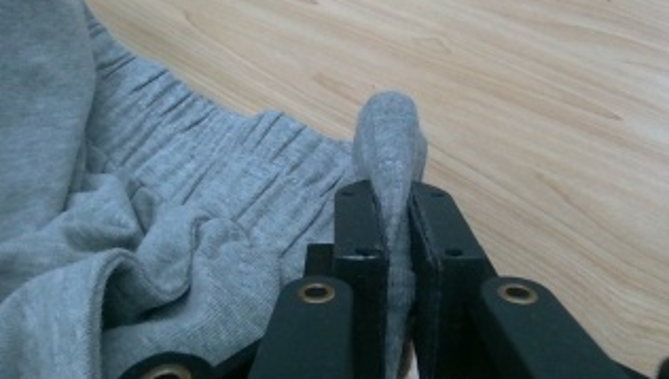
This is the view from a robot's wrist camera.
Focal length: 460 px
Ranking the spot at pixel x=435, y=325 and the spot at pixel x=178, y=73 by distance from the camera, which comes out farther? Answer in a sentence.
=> The farther one is the spot at pixel x=178, y=73.
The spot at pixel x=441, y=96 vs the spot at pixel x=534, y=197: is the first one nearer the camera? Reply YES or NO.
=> NO.
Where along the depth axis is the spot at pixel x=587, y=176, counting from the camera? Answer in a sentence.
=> I'd say 20 cm.
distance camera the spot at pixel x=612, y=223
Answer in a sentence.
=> The spot at pixel x=612, y=223 sits about 19 cm away.
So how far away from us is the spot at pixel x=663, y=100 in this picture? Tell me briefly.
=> Roughly 23 cm from the viewpoint.
